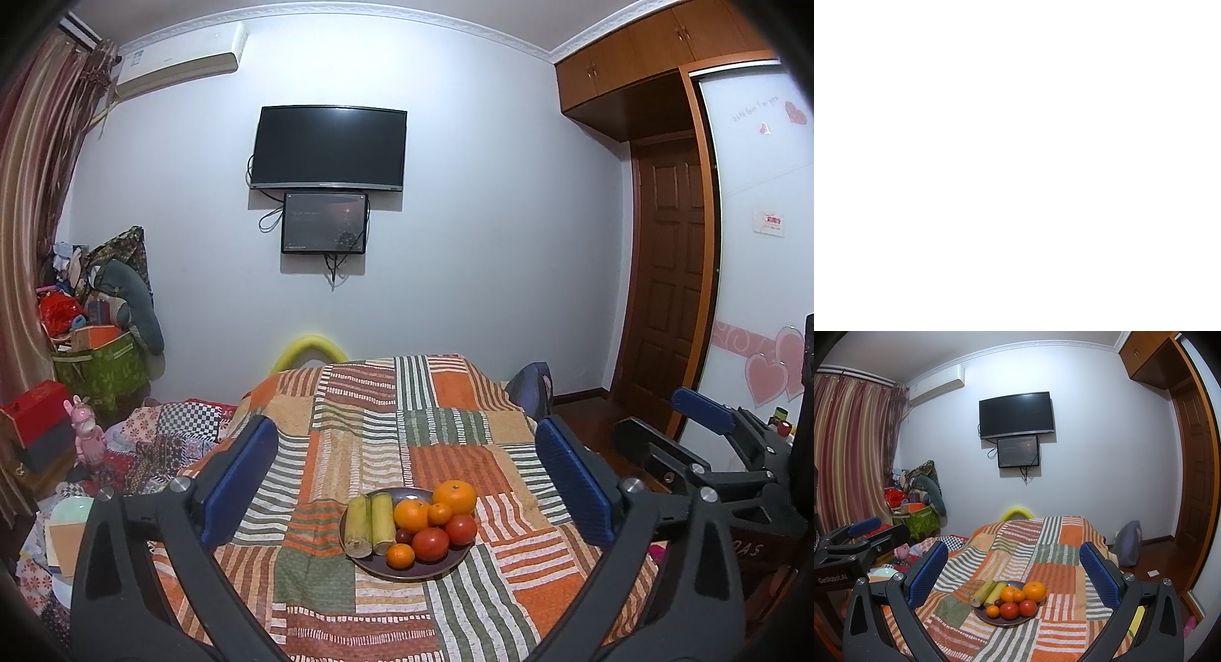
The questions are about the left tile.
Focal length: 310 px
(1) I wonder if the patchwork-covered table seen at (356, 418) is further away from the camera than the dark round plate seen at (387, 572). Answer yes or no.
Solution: yes
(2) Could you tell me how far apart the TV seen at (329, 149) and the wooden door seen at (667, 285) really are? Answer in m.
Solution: roughly 2.147 m
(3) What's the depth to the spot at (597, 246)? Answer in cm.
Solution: roughly 180.5 cm
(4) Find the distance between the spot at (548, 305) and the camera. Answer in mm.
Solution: roughly 1801 mm
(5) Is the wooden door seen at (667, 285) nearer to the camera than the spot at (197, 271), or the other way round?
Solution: the spot at (197, 271)
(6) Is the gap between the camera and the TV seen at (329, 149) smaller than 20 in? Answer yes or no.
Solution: no
